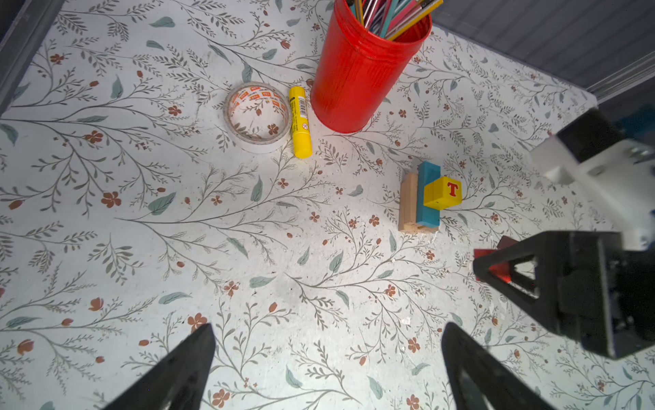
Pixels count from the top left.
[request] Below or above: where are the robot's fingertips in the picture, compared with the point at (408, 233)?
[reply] In the picture, the robot's fingertips are below the point at (408, 233).
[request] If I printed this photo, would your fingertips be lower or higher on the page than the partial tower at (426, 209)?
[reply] The fingertips are lower in the photo.
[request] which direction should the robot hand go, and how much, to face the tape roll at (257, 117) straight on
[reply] That's 9.9 cm to the left and 4.4 cm up.
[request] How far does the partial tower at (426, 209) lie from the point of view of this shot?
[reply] The partial tower at (426, 209) sits about 32.9 cm away.
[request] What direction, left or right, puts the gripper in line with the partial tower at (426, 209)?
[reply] Pretty sure it's right.
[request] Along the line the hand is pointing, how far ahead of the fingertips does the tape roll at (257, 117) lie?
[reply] Approximately 29.6 cm.
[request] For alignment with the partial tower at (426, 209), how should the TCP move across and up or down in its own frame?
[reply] To center the partial tower at (426, 209) on the tool axis, the gripper moves 14.5 cm to the right and 6.5 cm down.
